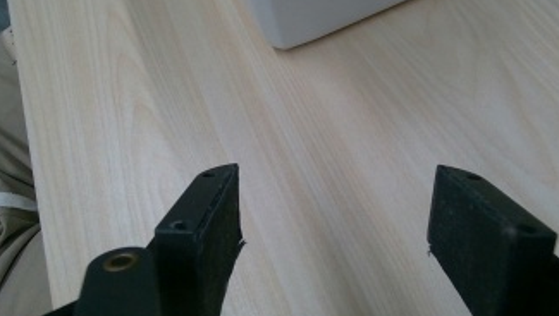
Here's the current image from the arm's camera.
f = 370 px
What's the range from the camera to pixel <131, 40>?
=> 9.7 in
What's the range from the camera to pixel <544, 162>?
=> 6.6 in
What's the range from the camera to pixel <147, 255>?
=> 2.7 in
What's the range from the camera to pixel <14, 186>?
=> 13.9 in
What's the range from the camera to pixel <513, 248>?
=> 2.6 in
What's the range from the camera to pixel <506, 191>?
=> 6.6 in
